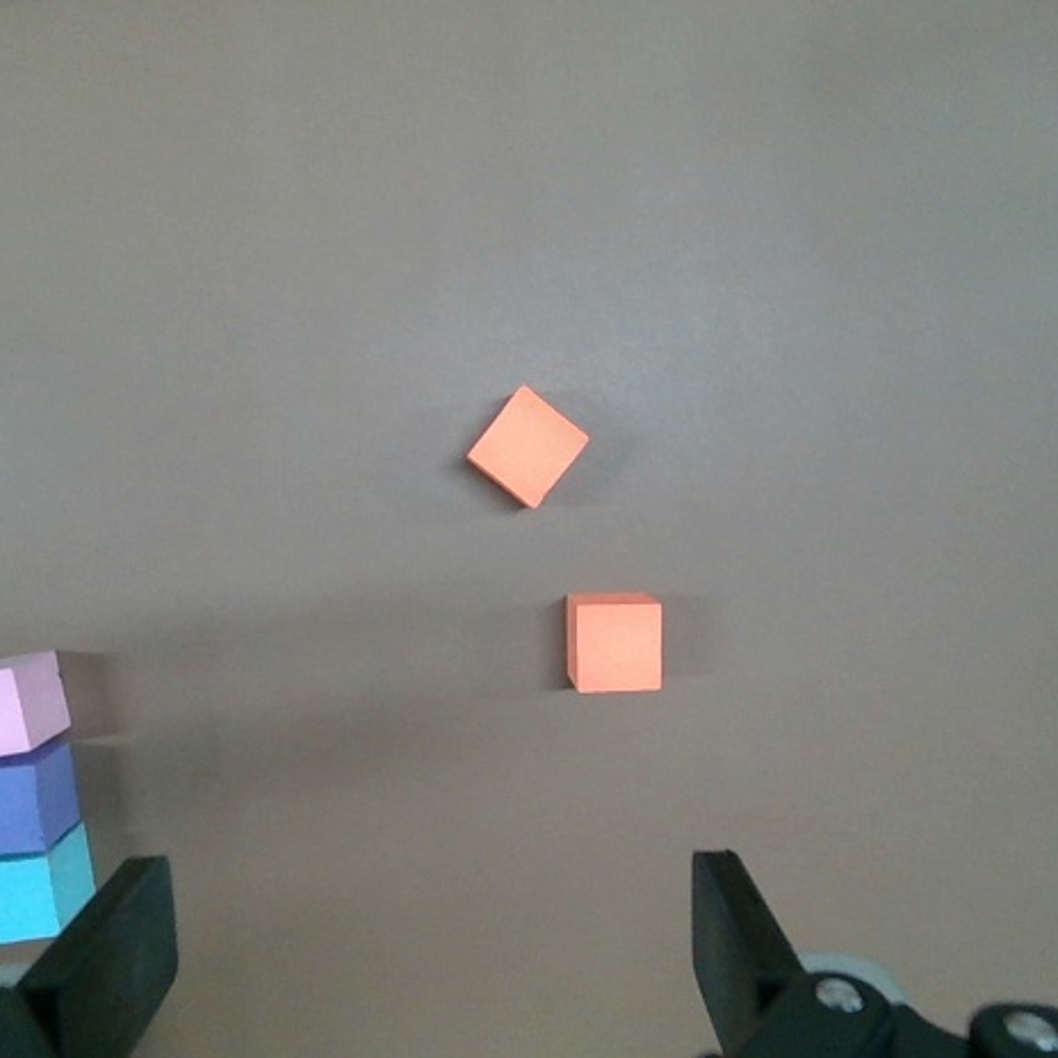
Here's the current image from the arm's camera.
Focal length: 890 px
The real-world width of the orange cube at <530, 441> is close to 6 cm.
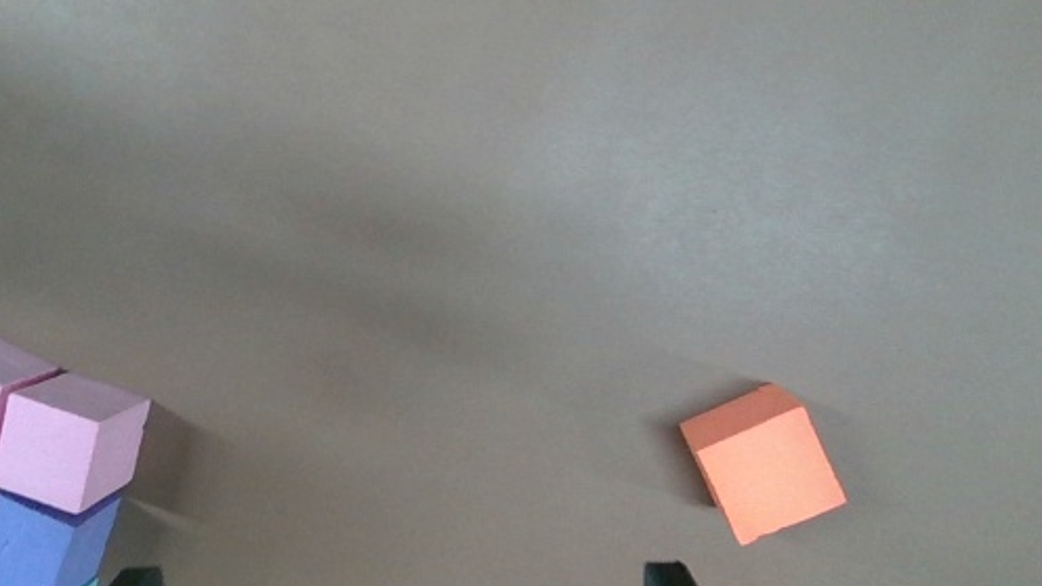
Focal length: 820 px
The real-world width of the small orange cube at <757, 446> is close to 6 cm.
